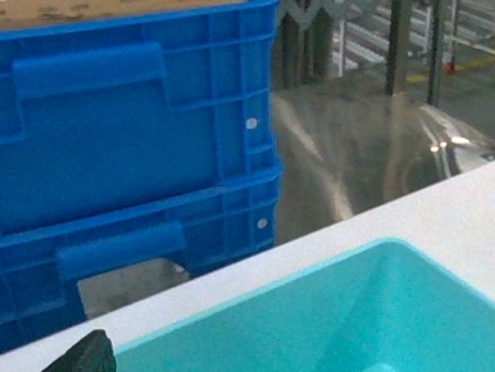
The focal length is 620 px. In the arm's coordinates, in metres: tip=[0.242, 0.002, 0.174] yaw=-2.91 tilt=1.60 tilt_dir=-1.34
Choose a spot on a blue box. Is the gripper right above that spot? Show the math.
Blue box: at (456, 306)
Spot straight below the gripper: below the image
Gap right in the image ~ 0.068 m
Gap up in the image ~ 0.199 m
Image right, in the arm's axes = (cos(yaw), sin(yaw)) = (cos(-2.91), sin(-2.91)) = (-0.973, -0.230)
Image up, in the arm's axes = (-sin(yaw), cos(yaw)) = (0.230, -0.973)
Move = gap right * image right + gap up * image up = 0.068 * (-0.973, -0.230) + 0.199 * (0.230, -0.973) = (-0.020, -0.209) m
Goal = tip + move = (0.242, 0.002) + (-0.020, -0.209) = (0.222, -0.207) m
Distance to move = sqrt((-0.020)**2 + (-0.209)**2) = 0.210 m
Lined up (within 0.02 m)? 0.210 >= 0.02, so no
